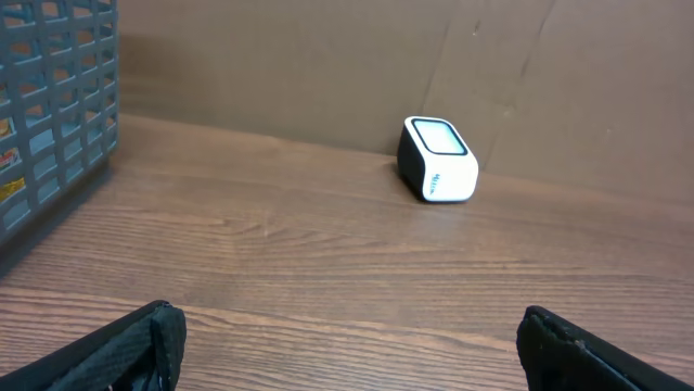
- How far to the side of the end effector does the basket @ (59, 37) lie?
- 23.2 cm to the left
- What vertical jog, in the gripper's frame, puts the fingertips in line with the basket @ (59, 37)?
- 6.3 cm up
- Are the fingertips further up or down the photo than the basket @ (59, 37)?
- down
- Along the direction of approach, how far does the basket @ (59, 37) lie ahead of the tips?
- 23.7 cm
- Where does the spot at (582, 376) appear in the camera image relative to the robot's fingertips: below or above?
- below
